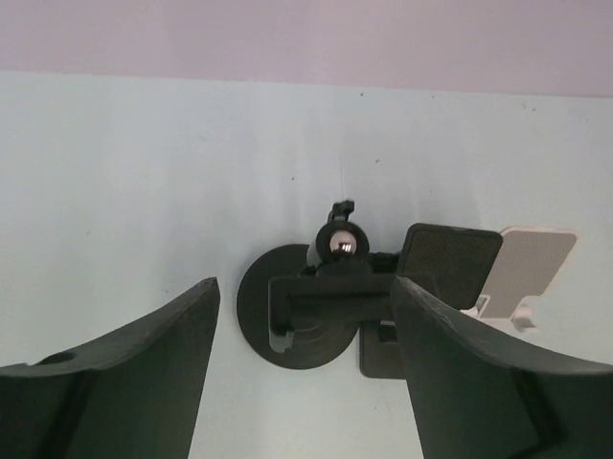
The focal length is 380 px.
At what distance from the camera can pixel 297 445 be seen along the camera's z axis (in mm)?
302

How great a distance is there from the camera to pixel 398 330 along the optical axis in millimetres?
140

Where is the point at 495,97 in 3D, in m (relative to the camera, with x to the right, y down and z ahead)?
(0.231, -0.169, 0.462)

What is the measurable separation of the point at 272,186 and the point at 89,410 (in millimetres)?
328

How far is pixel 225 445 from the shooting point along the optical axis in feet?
0.968

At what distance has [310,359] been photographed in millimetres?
321

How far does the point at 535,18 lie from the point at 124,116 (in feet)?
1.396

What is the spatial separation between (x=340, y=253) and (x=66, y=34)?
0.357 meters

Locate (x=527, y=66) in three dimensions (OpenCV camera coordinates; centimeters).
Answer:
(24.9, -19.0, 42.4)

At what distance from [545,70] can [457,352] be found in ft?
1.556

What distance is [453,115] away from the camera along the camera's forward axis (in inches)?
17.46

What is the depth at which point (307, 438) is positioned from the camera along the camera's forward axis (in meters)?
0.304

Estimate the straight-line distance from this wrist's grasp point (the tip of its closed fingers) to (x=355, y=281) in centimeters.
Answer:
2.4

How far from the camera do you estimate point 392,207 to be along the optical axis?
390 mm

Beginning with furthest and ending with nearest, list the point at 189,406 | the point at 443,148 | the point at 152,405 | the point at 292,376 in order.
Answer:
the point at 443,148, the point at 292,376, the point at 189,406, the point at 152,405

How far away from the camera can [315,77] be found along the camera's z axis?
0.421 meters

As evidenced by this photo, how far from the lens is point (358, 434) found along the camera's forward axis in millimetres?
310

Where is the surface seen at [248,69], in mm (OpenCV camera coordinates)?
(-66, -177, 403)

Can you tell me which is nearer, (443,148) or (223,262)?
(223,262)

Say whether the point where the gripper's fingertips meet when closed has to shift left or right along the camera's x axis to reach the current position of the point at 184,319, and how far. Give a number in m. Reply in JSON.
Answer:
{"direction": "left", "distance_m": 0.034}

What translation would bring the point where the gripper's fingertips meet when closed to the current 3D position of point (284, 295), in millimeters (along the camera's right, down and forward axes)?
(-8, 9, 6)

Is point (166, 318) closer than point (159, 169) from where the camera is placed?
Yes

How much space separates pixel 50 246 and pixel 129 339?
12.28 inches

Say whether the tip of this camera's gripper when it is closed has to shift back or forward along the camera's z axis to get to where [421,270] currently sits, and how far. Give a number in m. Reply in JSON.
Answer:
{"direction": "forward", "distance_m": 0.111}

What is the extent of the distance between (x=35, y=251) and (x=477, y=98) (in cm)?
50.2

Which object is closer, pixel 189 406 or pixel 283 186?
pixel 189 406

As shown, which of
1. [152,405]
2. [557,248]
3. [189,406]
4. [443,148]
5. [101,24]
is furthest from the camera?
[443,148]
